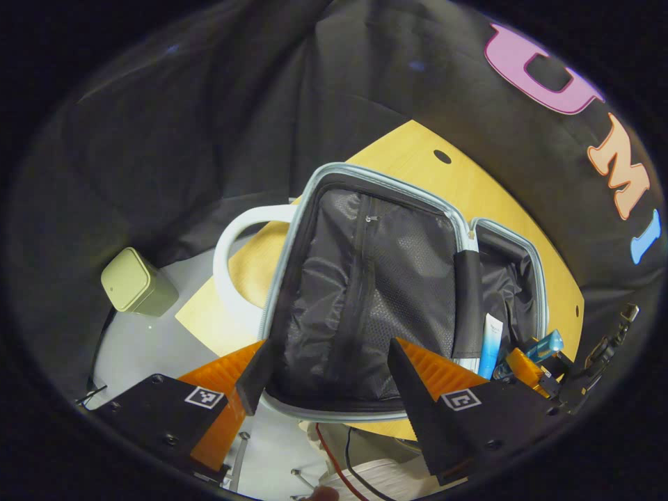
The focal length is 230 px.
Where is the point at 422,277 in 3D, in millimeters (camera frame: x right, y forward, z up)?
(105, 250, -36)

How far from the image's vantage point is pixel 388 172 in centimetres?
38.9

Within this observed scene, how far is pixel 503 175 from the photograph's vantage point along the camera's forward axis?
1.609 feet

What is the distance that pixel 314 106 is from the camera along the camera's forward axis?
61.9 cm

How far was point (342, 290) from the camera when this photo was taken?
21.3cm

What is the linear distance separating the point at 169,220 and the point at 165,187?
155 mm

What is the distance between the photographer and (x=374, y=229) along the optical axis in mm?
268

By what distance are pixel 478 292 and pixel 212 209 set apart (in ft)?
2.65

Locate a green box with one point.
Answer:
(137,281)

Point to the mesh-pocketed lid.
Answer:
(370, 305)

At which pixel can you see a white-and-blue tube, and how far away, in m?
(490, 340), 0.264 m

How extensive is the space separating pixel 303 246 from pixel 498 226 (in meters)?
0.33

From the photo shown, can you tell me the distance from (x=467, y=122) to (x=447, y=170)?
0.20 m

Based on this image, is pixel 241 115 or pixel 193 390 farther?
pixel 241 115

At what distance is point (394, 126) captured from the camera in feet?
1.95

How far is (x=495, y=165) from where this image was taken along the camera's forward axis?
0.49 m

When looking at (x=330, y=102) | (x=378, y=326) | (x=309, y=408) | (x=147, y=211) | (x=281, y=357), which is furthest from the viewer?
(x=330, y=102)

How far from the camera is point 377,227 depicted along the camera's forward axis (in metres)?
0.27

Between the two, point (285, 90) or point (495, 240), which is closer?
point (495, 240)

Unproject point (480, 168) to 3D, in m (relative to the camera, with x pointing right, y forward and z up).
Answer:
(0.450, 0.534, 0.292)
